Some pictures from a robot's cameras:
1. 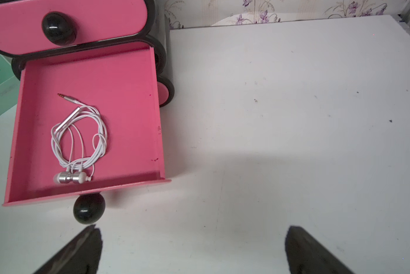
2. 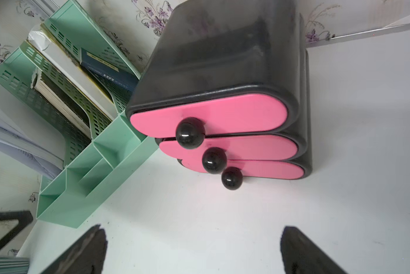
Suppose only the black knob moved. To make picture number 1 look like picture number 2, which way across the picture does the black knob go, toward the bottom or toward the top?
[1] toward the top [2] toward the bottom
[2] toward the bottom
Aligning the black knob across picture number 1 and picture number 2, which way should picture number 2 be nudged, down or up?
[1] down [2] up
[2] up
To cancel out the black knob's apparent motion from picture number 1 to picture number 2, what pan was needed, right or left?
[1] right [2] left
[1] right
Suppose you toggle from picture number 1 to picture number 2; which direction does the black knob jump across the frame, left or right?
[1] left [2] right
[2] right
